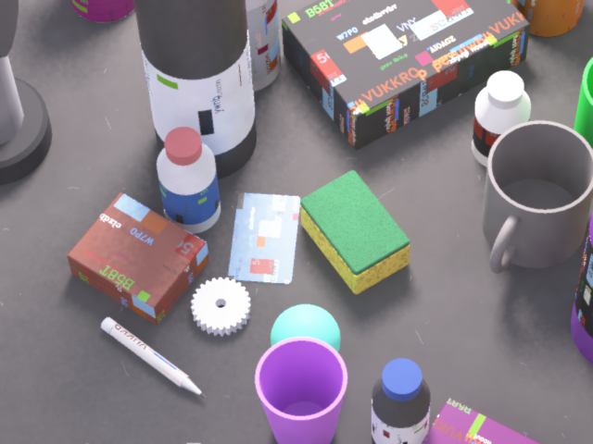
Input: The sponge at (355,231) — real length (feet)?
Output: 0.3
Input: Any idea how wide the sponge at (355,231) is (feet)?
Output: 0.2
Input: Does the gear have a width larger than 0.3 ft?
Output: No
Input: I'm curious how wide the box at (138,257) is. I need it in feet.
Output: 0.3
